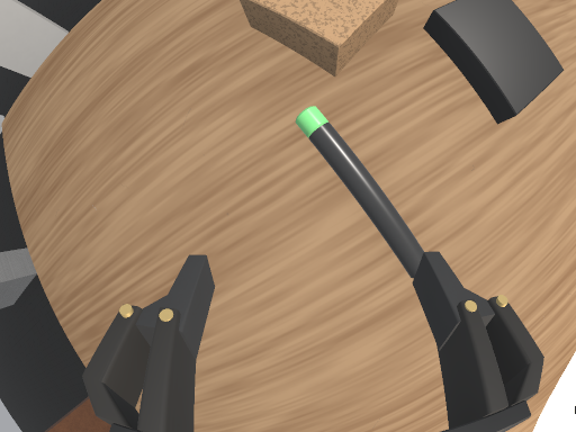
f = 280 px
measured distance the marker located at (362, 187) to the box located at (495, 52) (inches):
4.7
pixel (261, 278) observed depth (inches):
6.0
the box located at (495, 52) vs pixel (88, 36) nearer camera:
box located at (495, 52)
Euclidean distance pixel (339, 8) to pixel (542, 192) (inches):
6.7
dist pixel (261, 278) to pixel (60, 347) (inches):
77.3
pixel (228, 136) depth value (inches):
5.9
